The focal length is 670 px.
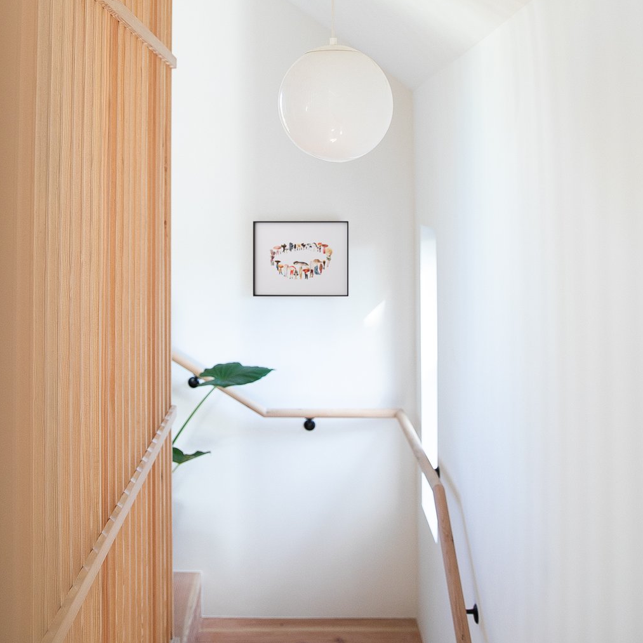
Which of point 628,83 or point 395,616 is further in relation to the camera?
point 395,616

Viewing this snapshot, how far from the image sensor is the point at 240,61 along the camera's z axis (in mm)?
3111

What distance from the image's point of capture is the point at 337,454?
10.6 feet

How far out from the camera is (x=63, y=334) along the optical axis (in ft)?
3.52

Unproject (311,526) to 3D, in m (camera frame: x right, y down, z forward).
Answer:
(-0.05, 0.99, 3.23)

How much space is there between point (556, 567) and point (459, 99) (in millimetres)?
1471

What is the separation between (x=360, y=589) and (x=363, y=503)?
0.41 m

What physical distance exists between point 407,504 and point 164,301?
1.83 metres

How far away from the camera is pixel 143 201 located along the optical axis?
1644mm

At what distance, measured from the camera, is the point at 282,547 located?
10.6 feet

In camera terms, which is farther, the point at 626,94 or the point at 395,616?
the point at 395,616

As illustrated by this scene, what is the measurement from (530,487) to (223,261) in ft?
6.54

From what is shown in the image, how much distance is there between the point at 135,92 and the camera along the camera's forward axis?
60.1 inches

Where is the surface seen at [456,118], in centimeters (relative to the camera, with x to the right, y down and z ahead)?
(45, -68, 224)

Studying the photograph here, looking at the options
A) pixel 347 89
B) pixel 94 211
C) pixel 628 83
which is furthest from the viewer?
pixel 347 89

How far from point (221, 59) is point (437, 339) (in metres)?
1.66

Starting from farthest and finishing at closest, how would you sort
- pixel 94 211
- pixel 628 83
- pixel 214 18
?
pixel 214 18 > pixel 94 211 > pixel 628 83

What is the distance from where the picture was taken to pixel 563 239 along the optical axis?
4.33 ft

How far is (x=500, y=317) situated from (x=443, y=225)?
79 centimetres

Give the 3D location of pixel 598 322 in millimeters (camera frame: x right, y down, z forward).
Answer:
(476, 1, 1153)

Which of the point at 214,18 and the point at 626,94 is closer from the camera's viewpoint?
the point at 626,94

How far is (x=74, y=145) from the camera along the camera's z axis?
1.10 metres

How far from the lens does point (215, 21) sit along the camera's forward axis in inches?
122
